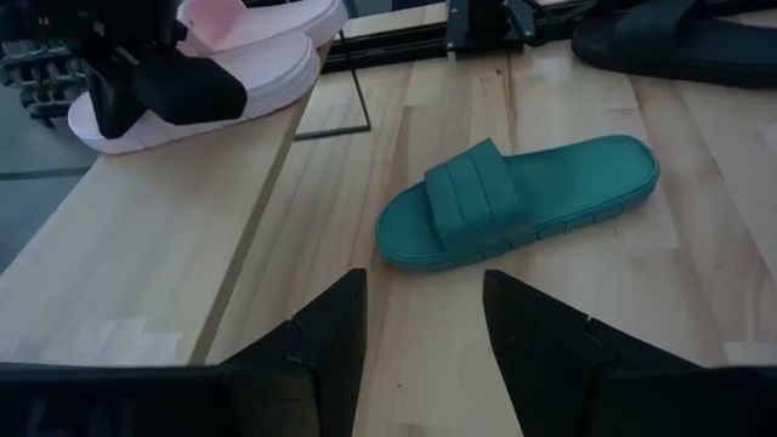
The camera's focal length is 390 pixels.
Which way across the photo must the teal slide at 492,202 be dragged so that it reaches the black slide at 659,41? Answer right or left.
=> right
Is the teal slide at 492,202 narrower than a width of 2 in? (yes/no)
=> No.
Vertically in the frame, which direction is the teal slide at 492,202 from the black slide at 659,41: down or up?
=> down
